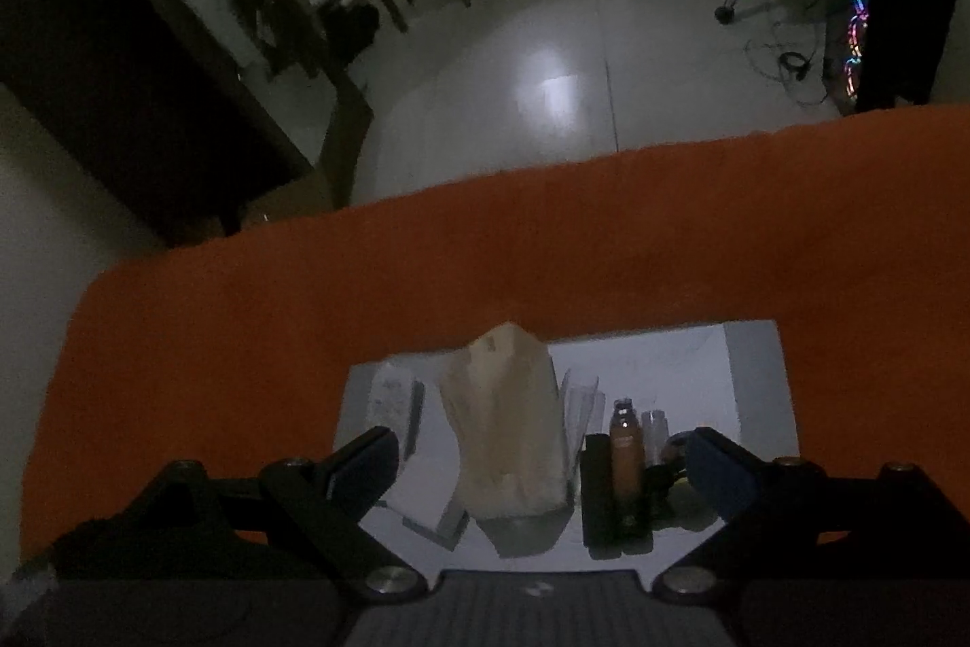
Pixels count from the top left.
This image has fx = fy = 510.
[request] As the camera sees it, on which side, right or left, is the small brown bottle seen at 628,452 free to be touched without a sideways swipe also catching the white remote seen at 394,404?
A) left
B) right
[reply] B
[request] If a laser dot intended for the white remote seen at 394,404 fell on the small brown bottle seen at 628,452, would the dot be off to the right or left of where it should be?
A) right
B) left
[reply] A
